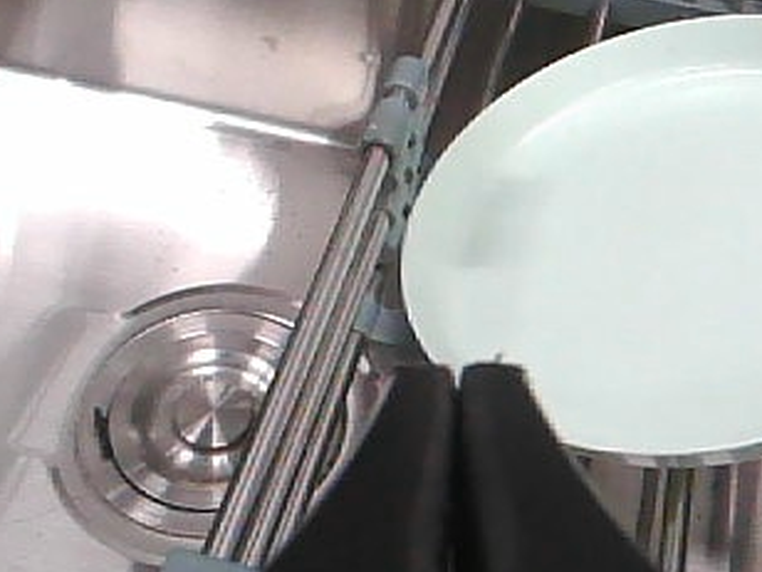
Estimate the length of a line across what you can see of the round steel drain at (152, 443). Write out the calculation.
Real span ~ 12.3 cm
Edges: (107, 541), (225, 288)
Span in pixels = sqrt((225 - 107)**2 + (541 - 288)**2) = 279 px
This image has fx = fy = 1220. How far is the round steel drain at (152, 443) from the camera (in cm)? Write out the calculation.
Distance from the camera = focal length * real span / span in pixels = 1220 * 12.3 / 279 = 53.8 cm
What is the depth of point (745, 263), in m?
0.378
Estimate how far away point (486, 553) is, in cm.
8.5
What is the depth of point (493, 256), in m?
0.403
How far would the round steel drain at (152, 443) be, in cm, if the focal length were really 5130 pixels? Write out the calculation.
Distance from the camera = focal length * real span / span in pixels = 5130 * 12.3 / 279 = 226.2 cm
